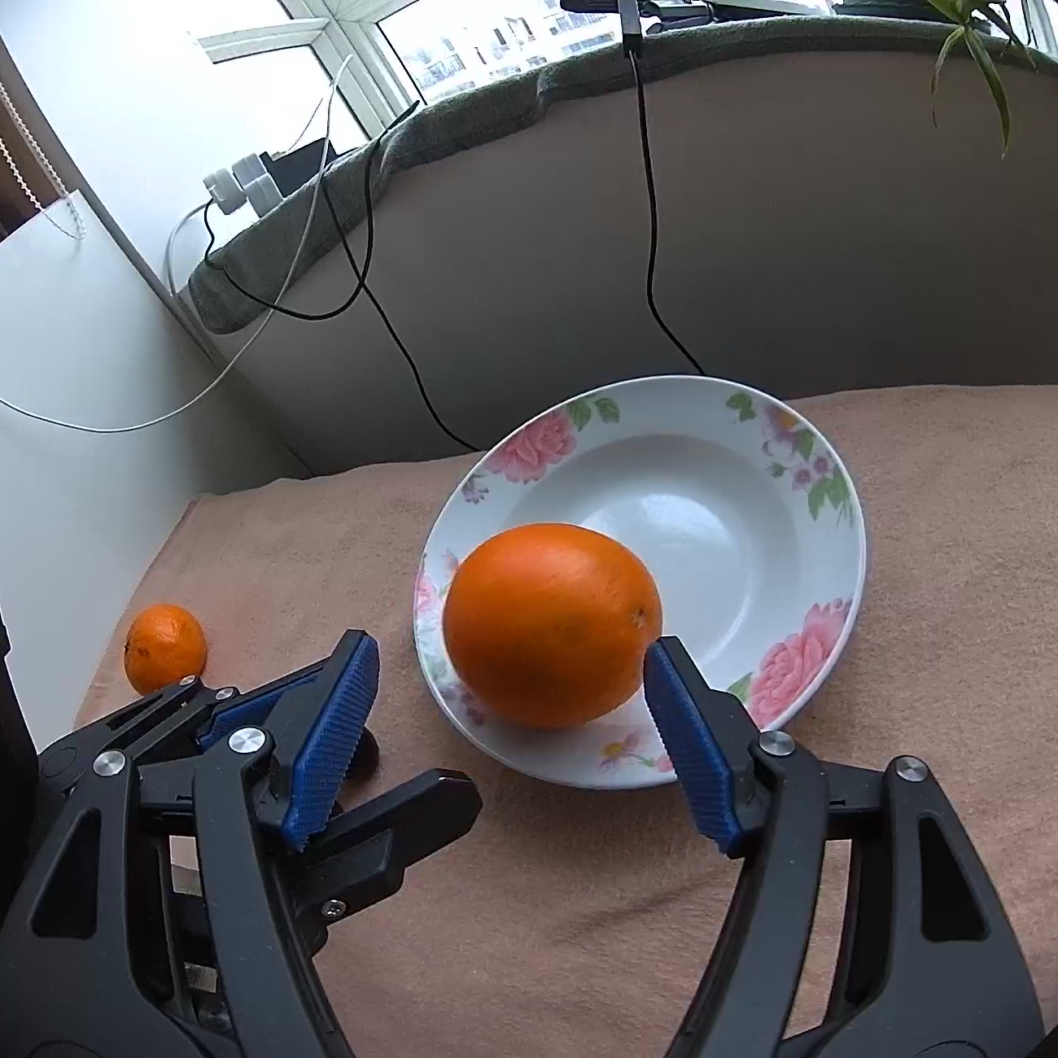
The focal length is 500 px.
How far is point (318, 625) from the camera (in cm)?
27.0
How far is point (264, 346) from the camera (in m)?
0.469
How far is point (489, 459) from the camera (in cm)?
24.2
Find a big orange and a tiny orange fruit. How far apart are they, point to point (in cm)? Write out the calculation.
Big orange: at (551, 611), depth ≈ 13.0 cm
Tiny orange fruit: at (167, 640), depth ≈ 27.3 cm
Offset across the image ≈ 24.7 cm
Depth offset = 27.3 - 13.0 = 14.3 cm
Straight-line distance = √(offset across the image² + depth offset²) = √(24.7² + 14.3²) = 28.5 cm
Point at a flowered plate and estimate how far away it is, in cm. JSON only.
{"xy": [732, 497], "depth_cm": 19.5}
